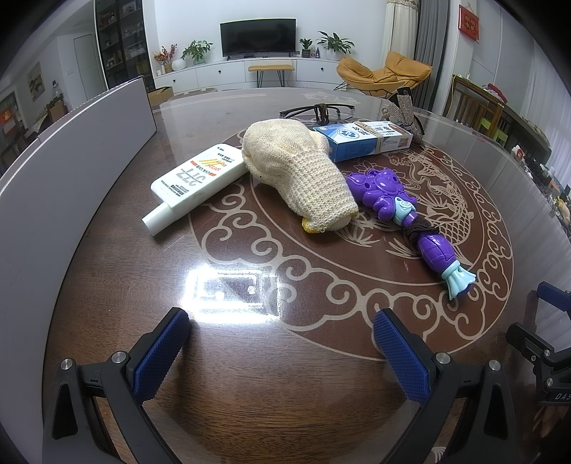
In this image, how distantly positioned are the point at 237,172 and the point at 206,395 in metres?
0.183

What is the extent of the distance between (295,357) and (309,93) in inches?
20.14

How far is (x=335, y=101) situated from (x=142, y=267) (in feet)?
1.505

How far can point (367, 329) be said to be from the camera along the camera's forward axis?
0.122 meters

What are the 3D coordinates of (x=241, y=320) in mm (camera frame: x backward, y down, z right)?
(-127, 46, -24)

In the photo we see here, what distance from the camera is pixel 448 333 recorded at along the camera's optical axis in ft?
0.374

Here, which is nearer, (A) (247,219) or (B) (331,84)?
(A) (247,219)

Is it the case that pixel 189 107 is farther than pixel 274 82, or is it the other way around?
pixel 274 82

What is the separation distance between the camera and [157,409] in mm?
88

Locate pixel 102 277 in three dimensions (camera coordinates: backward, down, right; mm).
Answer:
(-139, 27, -151)

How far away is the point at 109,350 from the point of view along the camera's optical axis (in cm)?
10.5

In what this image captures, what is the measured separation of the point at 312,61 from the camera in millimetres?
1991

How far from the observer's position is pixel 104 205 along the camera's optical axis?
0.192 meters

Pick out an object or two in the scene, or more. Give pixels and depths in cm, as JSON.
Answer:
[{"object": "purple plastic toy", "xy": [399, 211], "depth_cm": 15.3}, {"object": "glossy brown patterned table", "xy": [249, 385], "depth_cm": 10.4}]

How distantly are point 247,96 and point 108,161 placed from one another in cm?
33.6

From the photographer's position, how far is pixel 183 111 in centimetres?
36.5

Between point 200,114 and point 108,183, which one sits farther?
point 200,114

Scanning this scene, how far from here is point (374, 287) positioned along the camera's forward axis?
139 mm
